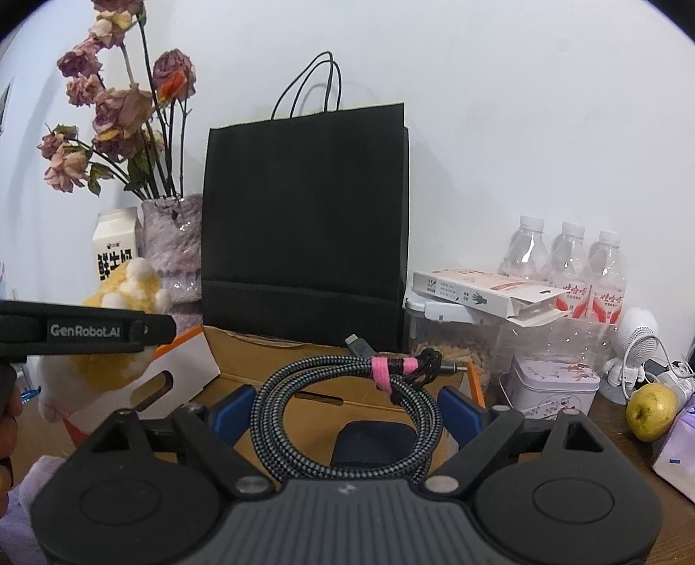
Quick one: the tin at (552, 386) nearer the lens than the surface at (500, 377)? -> Yes
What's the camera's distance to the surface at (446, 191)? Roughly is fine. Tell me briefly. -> 391 mm or so.
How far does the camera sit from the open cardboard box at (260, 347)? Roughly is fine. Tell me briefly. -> 372 mm or so.
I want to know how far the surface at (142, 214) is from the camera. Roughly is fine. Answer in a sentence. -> It's roughly 410 mm from the lens.
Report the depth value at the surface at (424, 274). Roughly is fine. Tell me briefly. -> 352 mm from the camera.
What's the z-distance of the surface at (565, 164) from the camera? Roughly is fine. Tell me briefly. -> Maybe 330 mm.
